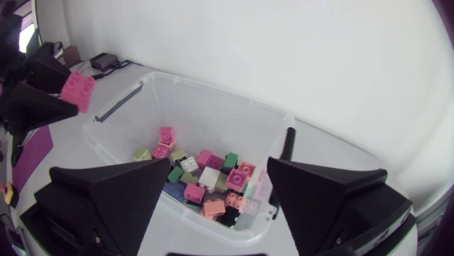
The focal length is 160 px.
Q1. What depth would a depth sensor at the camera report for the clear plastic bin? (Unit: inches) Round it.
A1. 12

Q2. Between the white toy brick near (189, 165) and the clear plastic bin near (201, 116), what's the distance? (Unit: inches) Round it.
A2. 4

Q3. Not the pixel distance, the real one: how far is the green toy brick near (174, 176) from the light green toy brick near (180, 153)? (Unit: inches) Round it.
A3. 2

